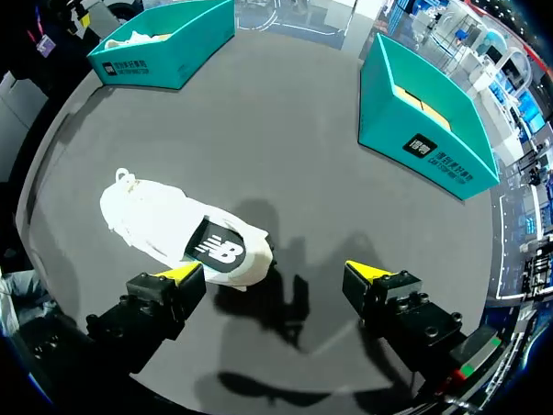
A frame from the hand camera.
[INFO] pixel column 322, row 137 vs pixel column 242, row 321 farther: pixel column 322, row 137
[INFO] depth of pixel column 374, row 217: 31.1 cm
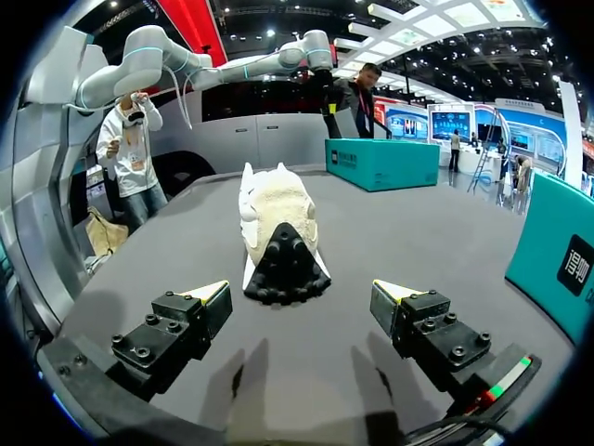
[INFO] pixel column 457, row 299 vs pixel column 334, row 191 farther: pixel column 334, row 191
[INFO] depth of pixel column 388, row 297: 8.0 cm
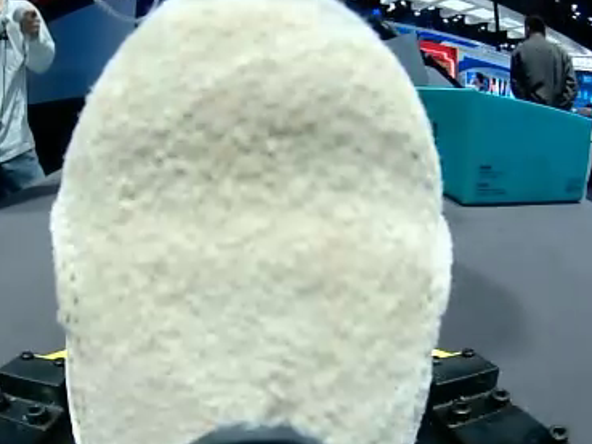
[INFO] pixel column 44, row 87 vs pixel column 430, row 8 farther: pixel column 430, row 8
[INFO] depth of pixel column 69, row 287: 4.9 cm
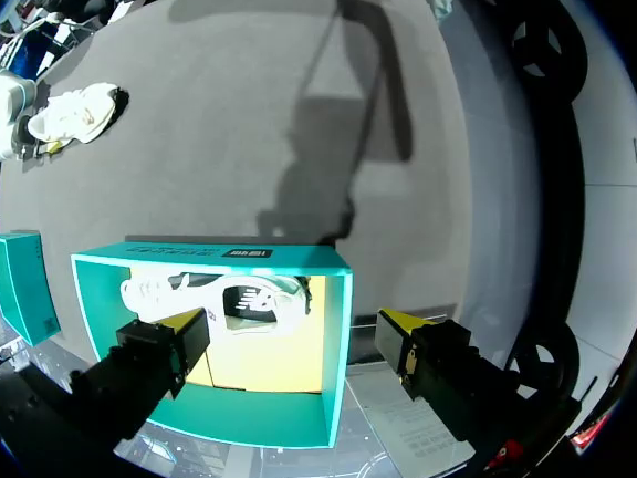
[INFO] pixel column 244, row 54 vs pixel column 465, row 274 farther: pixel column 465, row 274
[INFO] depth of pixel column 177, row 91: 29.3 cm
